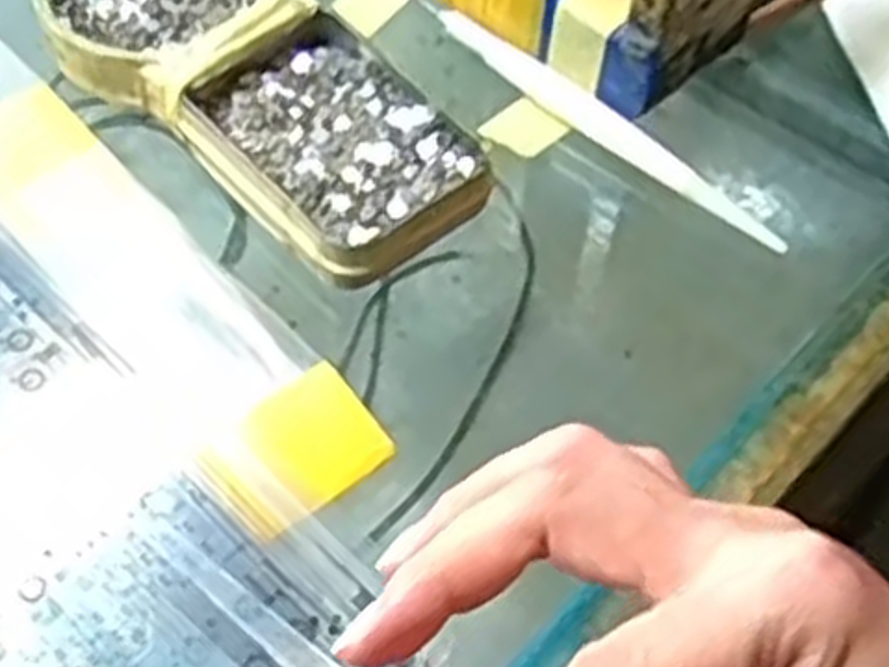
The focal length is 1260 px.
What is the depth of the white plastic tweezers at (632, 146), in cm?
38.4
